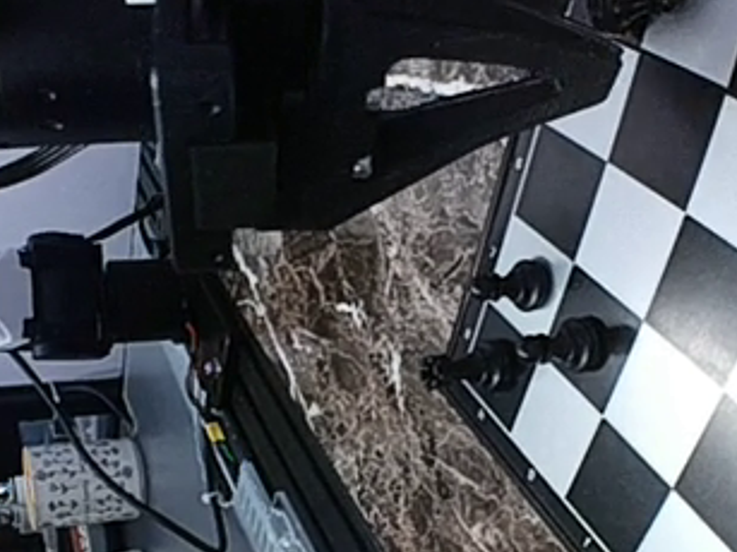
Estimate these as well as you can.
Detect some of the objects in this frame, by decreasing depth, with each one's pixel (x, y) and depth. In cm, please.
- white spool: [61, 490]; 78.6 cm
- black chess piece: [529, 284]; 23.7 cm
- black chess piece: [582, 344]; 21.7 cm

